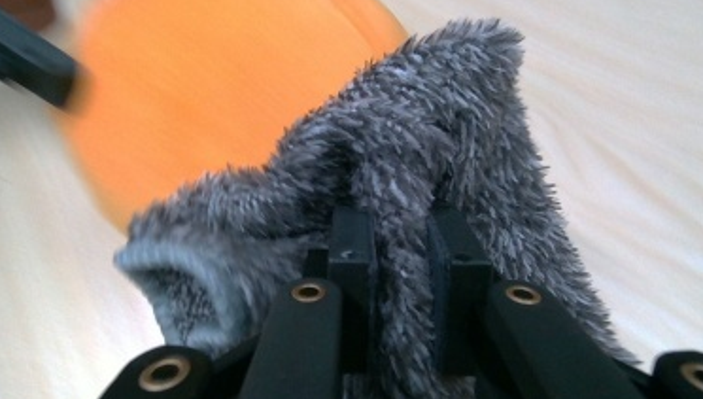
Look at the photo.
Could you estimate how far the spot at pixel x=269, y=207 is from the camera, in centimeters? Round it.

9 centimeters from the camera.

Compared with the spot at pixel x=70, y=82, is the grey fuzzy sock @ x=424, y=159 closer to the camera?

yes

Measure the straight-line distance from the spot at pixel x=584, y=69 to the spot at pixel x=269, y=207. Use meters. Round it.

About 0.20 meters.

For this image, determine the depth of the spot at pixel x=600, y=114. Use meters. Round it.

The camera is 0.20 meters from the spot at pixel x=600, y=114.

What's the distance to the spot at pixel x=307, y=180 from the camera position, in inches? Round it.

About 4 inches from the camera.

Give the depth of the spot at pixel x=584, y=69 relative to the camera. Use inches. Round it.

9 inches.

